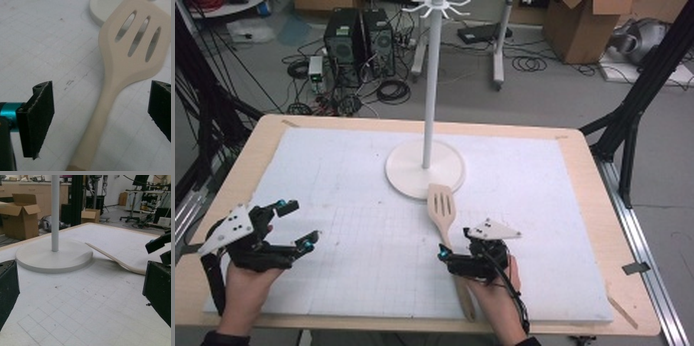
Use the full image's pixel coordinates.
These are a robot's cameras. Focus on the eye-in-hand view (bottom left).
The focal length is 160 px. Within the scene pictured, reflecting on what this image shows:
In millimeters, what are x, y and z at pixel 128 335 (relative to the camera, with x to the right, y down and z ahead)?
(56, 99, 214)

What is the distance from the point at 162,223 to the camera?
11.047 feet

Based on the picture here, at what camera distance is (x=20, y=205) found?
2181mm

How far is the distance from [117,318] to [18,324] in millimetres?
145

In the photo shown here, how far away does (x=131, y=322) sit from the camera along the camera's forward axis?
23.4cm

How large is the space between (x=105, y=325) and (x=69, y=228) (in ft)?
1.725

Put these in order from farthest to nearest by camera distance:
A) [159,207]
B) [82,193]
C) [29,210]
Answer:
[159,207], [29,210], [82,193]

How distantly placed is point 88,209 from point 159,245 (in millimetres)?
2792

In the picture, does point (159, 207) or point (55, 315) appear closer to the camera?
point (55, 315)

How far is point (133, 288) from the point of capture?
31.0 centimetres

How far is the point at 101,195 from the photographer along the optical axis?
3752 millimetres

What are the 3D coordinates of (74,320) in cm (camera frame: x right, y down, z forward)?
(-1.7, 8.8, 22.5)

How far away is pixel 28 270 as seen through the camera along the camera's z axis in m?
0.339

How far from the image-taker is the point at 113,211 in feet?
16.517

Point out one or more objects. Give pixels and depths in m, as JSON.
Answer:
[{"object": "spatula", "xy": [116, 260], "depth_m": 0.390}]

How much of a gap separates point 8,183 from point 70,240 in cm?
240.2

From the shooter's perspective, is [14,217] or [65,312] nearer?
[65,312]

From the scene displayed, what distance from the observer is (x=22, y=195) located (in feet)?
7.426
